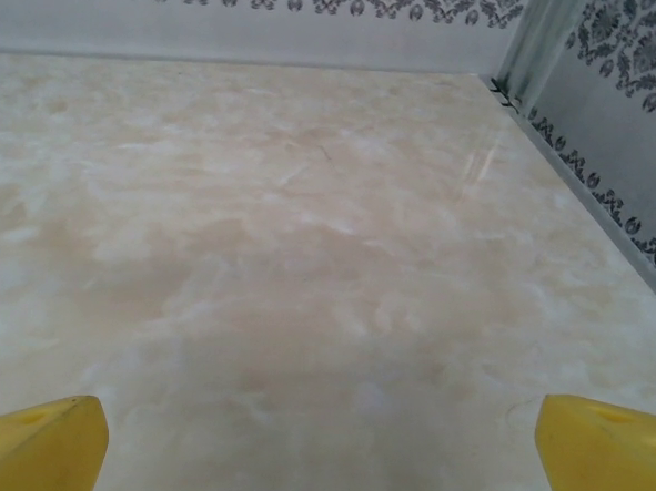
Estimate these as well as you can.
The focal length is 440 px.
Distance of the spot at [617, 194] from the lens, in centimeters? Around 37.7 cm.
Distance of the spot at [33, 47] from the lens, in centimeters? Around 38.3 cm.
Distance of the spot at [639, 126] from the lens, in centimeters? Around 35.2 cm.
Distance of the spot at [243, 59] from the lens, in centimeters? Around 42.1 cm.
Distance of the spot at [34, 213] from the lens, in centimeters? Around 24.0 cm.
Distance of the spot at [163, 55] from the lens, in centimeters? Around 40.4 cm.
